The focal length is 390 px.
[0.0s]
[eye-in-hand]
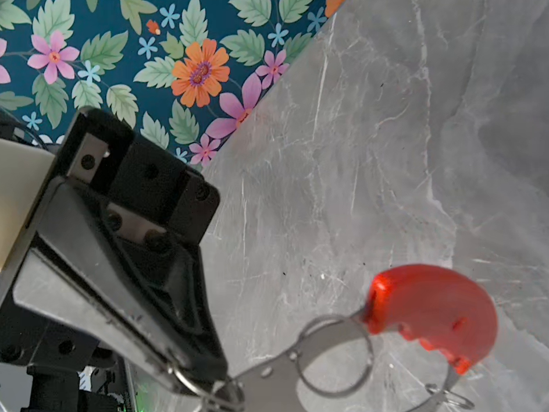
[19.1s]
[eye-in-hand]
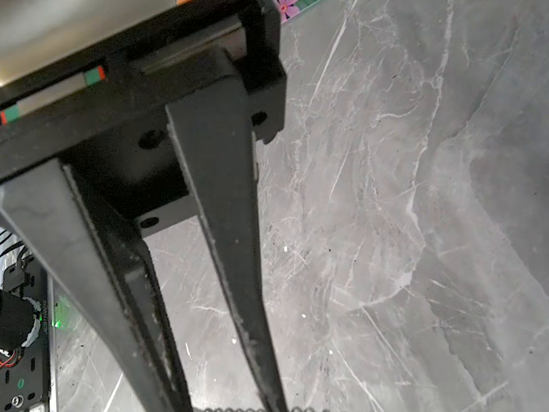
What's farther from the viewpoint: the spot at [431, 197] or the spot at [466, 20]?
Depth comparison of the spot at [431, 197] and the spot at [466, 20]: the farther is the spot at [466, 20].

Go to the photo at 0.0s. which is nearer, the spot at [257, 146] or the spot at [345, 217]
Between the spot at [257, 146] and the spot at [345, 217], the lens is nearest to the spot at [345, 217].

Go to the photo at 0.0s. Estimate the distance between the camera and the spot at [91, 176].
The depth of the spot at [91, 176] is 15.5 centimeters.

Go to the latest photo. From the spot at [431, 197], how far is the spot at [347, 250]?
The straight-line distance between the spot at [431, 197] and the spot at [347, 250] is 9.0 centimeters.

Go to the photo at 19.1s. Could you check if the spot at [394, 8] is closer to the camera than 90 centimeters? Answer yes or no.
Yes

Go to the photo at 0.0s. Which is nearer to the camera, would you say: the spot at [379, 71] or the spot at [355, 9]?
Comparing the spot at [379, 71] and the spot at [355, 9], the smaller distance from the camera belongs to the spot at [379, 71].

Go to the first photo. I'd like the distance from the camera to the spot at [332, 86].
The camera sees the spot at [332, 86] at a depth of 55.2 centimeters.

